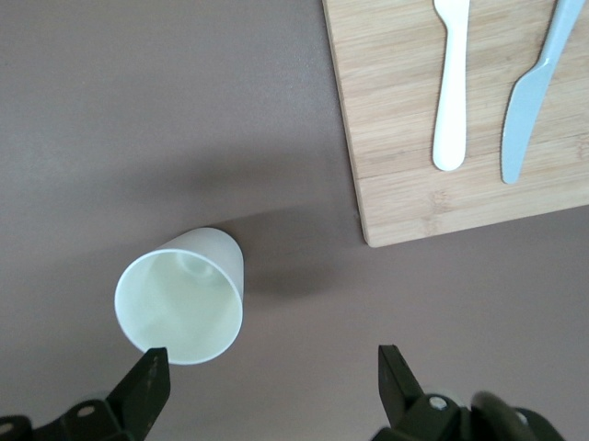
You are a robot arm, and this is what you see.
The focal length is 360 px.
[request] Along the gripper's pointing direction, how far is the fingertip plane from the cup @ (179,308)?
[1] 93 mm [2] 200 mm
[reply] 1
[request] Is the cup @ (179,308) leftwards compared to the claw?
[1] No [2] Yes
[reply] 2
